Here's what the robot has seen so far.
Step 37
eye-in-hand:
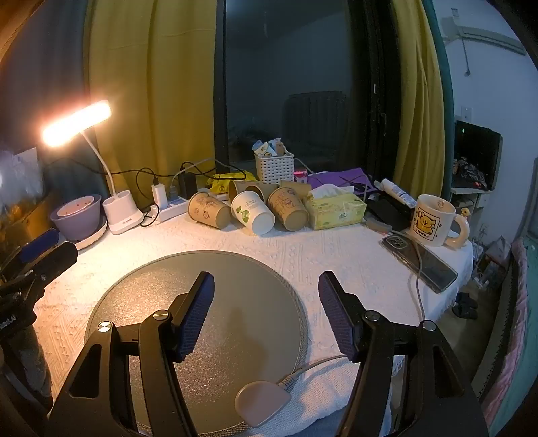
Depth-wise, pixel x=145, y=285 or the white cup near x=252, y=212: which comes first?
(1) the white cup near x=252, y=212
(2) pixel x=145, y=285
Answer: 2
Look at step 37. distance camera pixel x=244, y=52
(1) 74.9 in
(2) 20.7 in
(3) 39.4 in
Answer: 2
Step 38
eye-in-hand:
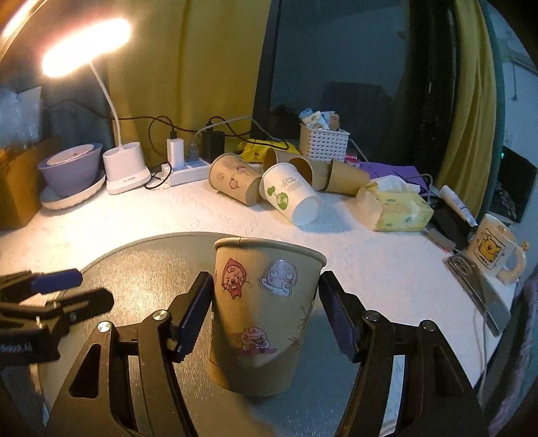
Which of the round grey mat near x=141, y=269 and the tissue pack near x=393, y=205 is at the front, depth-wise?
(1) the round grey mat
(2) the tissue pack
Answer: 1
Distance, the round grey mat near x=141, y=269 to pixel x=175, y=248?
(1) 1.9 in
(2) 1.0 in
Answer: 1
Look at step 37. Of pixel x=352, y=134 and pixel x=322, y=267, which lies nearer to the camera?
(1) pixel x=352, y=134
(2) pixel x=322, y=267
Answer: 2
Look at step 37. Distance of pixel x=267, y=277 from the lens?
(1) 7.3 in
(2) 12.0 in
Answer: 2
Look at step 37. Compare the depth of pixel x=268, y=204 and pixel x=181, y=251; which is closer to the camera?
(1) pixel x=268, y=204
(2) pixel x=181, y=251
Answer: 2
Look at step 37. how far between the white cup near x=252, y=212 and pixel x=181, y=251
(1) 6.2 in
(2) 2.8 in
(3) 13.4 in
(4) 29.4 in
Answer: 1
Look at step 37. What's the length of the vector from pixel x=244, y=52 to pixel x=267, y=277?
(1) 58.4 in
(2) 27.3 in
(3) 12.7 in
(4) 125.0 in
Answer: 2
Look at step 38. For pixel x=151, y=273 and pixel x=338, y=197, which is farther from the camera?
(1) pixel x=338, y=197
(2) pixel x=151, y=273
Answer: 1
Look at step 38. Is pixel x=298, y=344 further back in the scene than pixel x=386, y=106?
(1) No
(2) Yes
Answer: 1
